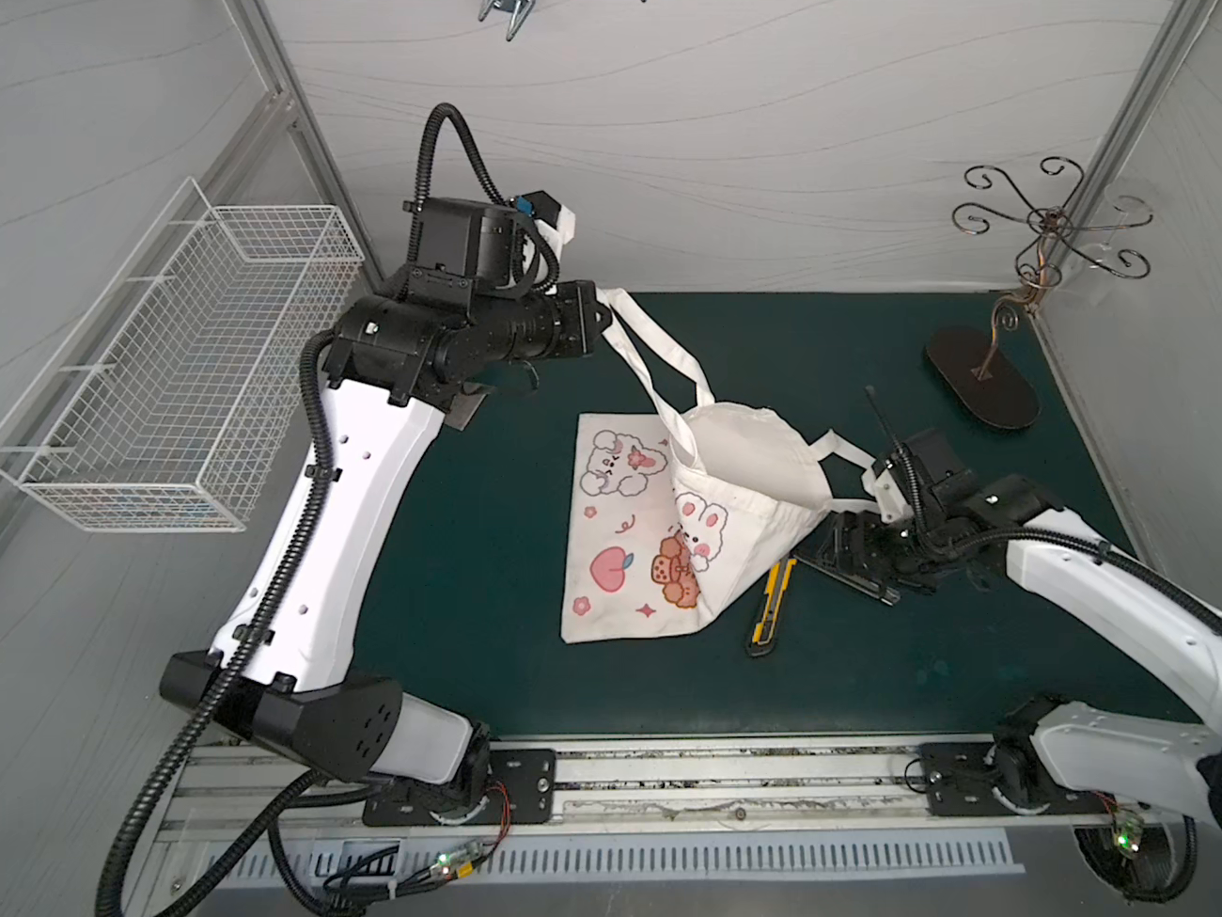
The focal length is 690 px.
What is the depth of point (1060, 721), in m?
0.637
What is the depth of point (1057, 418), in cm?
107.9
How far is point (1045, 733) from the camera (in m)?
0.634
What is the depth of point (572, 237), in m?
0.631
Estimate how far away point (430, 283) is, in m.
0.496
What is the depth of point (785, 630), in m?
0.858
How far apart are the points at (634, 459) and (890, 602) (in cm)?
40.1
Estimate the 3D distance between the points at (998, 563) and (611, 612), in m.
0.483
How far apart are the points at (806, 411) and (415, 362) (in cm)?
58.2
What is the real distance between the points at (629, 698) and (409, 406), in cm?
57.1
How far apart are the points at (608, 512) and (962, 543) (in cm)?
50.8
